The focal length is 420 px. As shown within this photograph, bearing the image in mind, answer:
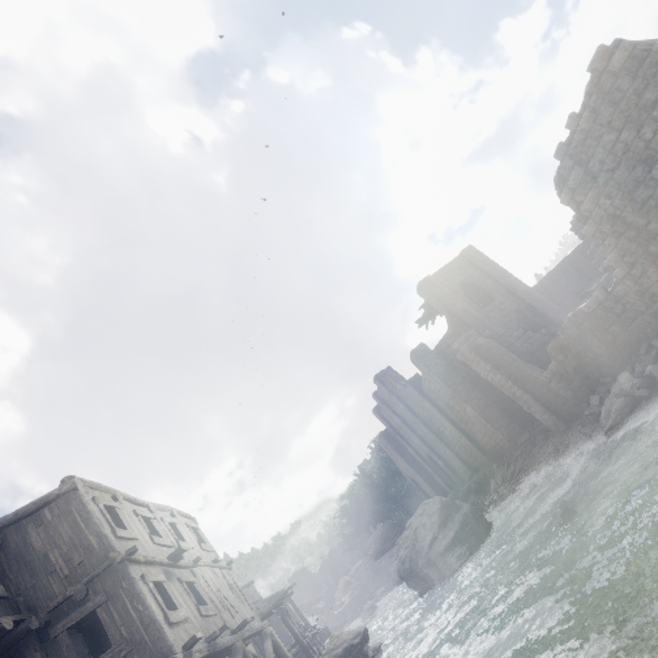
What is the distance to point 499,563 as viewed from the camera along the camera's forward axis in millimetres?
15700

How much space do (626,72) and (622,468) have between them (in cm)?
1108

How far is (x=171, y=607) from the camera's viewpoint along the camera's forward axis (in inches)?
440

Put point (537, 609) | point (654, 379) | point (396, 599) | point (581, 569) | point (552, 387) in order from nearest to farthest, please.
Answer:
point (581, 569)
point (537, 609)
point (654, 379)
point (552, 387)
point (396, 599)

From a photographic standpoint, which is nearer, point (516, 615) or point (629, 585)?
point (629, 585)

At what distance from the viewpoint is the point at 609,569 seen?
27.3 feet

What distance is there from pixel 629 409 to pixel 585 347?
371cm

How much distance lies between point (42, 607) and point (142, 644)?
2738mm

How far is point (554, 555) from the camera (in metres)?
11.7

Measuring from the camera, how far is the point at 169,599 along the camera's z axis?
11294 mm

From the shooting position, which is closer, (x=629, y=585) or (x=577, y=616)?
(x=629, y=585)

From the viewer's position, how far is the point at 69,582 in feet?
33.7

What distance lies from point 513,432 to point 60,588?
953 inches

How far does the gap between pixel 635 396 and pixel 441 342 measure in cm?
1593

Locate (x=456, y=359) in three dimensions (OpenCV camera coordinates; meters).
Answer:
(9.02, 2.26, 29.14)

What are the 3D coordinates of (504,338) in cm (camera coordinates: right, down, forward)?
(1045, 66, 2449)

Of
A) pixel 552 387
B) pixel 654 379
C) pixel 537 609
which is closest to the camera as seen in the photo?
pixel 537 609

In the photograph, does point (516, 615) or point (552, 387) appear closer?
point (516, 615)

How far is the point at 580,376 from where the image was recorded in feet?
61.0

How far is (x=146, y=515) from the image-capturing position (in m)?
14.5

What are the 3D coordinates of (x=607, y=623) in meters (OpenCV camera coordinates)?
(4.82, 5.09, 6.87)

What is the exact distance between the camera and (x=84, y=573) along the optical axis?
10.4m

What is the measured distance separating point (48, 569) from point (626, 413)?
18225 mm
